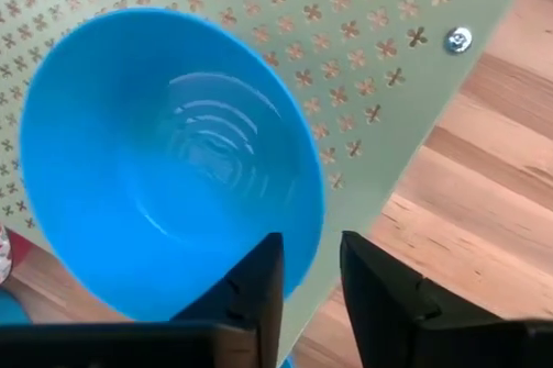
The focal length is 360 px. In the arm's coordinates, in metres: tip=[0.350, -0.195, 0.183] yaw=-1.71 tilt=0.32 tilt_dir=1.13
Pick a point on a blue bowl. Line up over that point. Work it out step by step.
Blue bowl: at (170, 163)
Where the gripper would land: (341, 197)
Offset right in the image ≈ -0.075 m
Offset up in the image ≈ 0.014 m
Image right, in the arm's axes = (cos(yaw), sin(yaw)) = (cos(-1.71), sin(-1.71)) = (-0.139, -0.990)
Image up, in the arm's axes = (-sin(yaw), cos(yaw)) = (0.990, -0.139)
Move = offset right · image right + offset up · image up = -0.075 · (-0.139, -0.990) + 0.014 · (0.990, -0.139) = (0.024, 0.072) m
Target = tip + move = (0.350, -0.195) + (0.024, 0.072) = (0.374, -0.123) m
Distance to move = √(0.024² + 0.072²) = 0.076 m
Lined up before the move (within 0.02 m)? 0.076 ≥ 0.02, so no
